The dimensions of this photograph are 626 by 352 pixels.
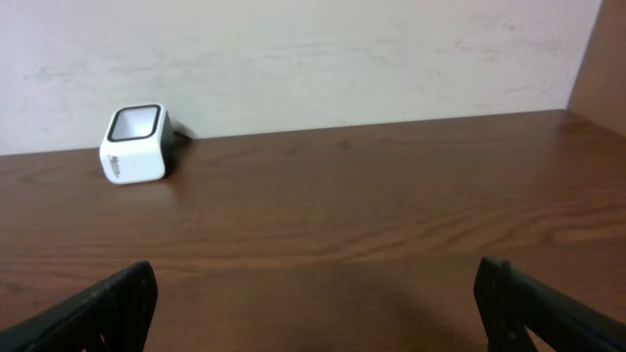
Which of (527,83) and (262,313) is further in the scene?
(527,83)

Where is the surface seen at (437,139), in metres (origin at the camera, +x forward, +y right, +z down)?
(0.544, 0.219, -0.061)

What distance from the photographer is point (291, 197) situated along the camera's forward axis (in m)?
0.425

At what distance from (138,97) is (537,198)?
2.075ft

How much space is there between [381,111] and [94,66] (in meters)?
0.509

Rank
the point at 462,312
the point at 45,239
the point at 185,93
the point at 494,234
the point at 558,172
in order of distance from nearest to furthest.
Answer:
the point at 462,312 < the point at 494,234 < the point at 45,239 < the point at 558,172 < the point at 185,93

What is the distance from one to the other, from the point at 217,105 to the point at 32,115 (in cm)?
33.1

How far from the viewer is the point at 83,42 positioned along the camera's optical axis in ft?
1.674

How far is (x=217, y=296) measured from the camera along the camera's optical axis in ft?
0.962

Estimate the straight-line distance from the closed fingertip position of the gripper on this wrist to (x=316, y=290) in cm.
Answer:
20.9

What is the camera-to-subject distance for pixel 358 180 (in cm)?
44.7

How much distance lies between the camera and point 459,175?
44.3 cm

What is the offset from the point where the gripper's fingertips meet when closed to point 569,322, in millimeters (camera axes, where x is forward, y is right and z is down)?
(-33, 51, -6)

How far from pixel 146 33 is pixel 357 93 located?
36.8cm

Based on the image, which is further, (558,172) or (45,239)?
(558,172)

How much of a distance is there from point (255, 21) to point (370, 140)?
0.898 feet

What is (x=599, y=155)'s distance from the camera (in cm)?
46.3

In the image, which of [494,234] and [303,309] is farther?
[494,234]

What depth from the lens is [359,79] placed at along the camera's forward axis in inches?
22.39

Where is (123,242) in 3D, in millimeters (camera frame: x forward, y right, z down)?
(367, -217, 80)

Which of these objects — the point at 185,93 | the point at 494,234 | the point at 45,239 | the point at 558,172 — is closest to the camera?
the point at 494,234

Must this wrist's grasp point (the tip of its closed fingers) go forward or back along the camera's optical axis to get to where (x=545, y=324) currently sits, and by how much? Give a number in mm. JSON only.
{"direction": "back", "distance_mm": 27}

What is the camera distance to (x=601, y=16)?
20.92 inches

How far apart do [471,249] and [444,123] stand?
0.340 metres

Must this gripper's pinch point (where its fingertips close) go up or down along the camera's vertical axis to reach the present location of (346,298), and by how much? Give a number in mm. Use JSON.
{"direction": "down", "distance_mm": 75}

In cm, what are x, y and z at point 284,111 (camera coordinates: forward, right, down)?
(59.1, -4.8, -11.6)

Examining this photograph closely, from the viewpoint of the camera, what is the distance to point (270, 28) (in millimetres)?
517
